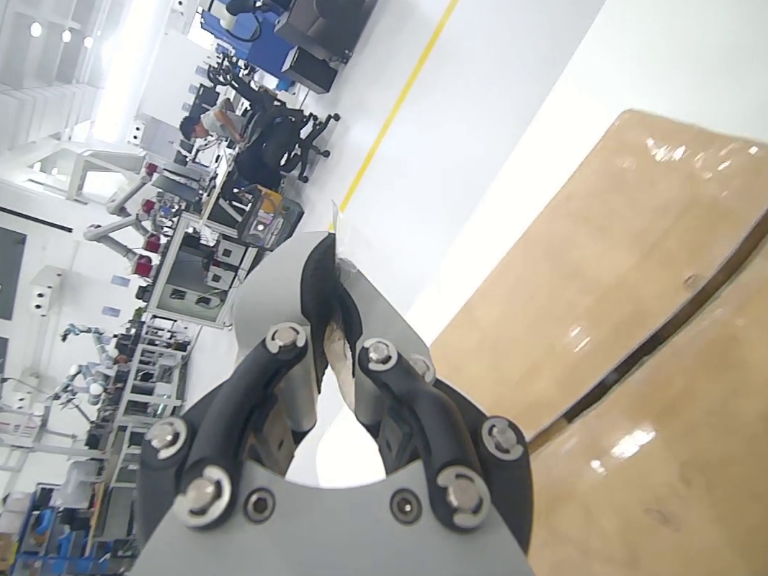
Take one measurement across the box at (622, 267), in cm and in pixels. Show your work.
Real size ≈ 11.4 cm
Edge pixels: (546, 205), (676, 312)
Apparent size = √((676 - 546)² + (312 - 205)²) = 168 px
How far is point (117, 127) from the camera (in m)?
6.365
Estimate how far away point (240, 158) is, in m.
3.100
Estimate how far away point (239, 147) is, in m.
3.101
